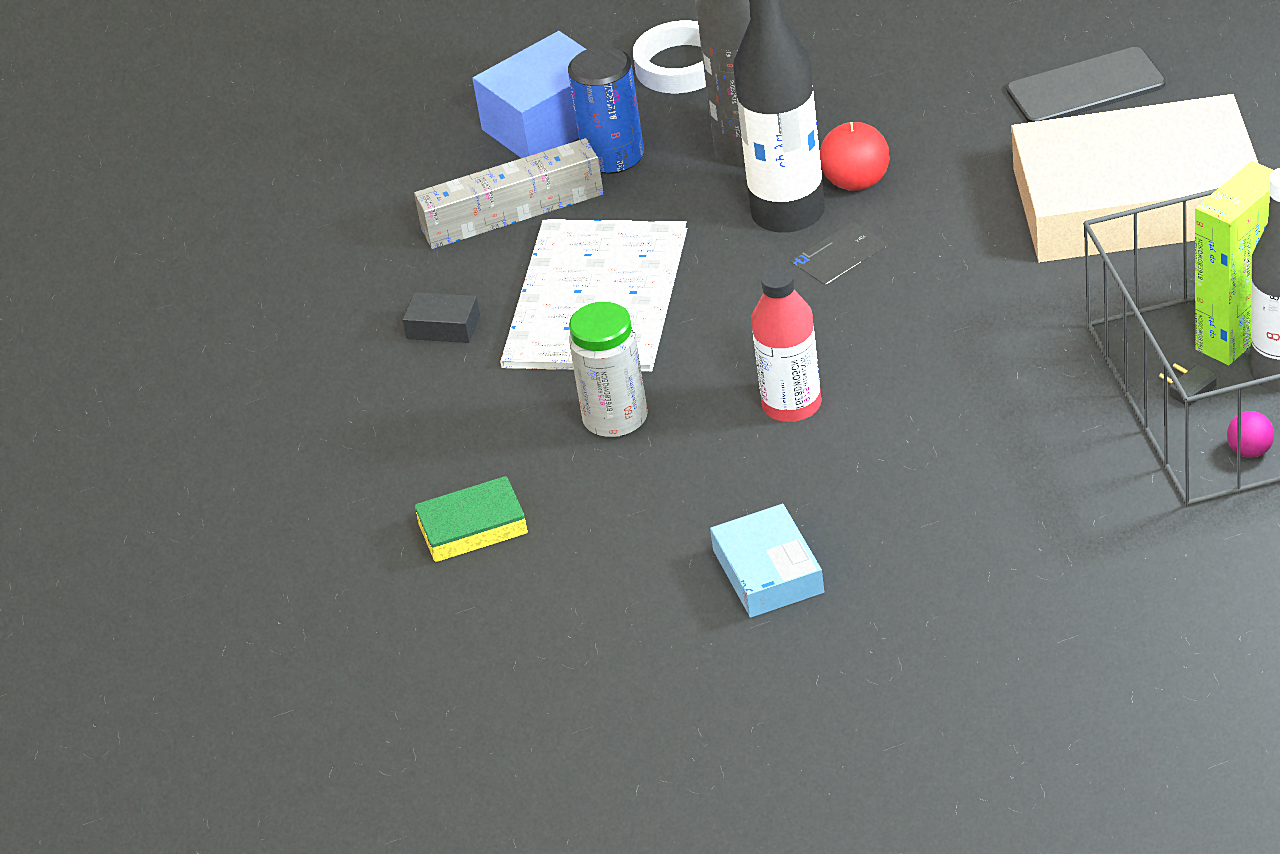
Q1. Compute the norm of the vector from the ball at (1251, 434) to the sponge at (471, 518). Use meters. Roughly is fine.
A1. 0.7 m

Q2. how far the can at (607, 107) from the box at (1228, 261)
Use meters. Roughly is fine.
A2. 0.7 m

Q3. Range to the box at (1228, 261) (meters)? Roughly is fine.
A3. 3.0 m

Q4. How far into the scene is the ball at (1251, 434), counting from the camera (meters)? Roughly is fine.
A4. 3.0 m

